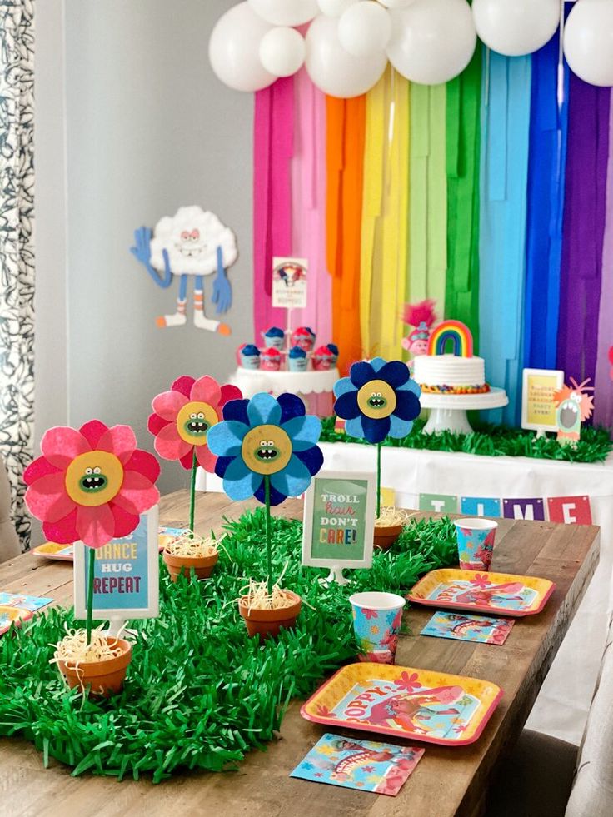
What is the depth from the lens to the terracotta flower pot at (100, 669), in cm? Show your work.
Edge pixels: (56, 662), (130, 662)
True size parallel to the image plane ≈ 9.3 cm
Apparent size = 130 - 56 = 74 px
Focal length ≈ 990 px
Distance from the camera = focal length * true size / apparent size = 990 * 9.3 / 74 = 124.4 cm
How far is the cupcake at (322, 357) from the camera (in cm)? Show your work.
Edge pixels: (324, 345), (324, 370)
True size parallel to the image plane ≈ 8.8 cm
Apparent size = 370 - 345 = 25 px
Distance from the camera = focal length * true size / apparent size = 990 * 8.8 / 25 = 348.5 cm
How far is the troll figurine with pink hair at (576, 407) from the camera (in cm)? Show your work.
Edge pixels: (572, 380), (575, 442)
True size parallel to the image plane ≈ 20.2 cm
Apparent size = sqrt((575 - 572)^2 + (442 - 380)^2) = 62 px
Distance from the camera = focal length * true size / apparent size = 990 * 20.2 / 62 = 322.5 cm
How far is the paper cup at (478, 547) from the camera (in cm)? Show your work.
Edge pixels: (476, 517), (476, 570)
True size parallel to the image plane ≈ 10.1 cm
Apparent size = 570 - 517 = 53 px
Distance from the camera = focal length * true size / apparent size = 990 * 10.1 / 53 = 188.7 cm
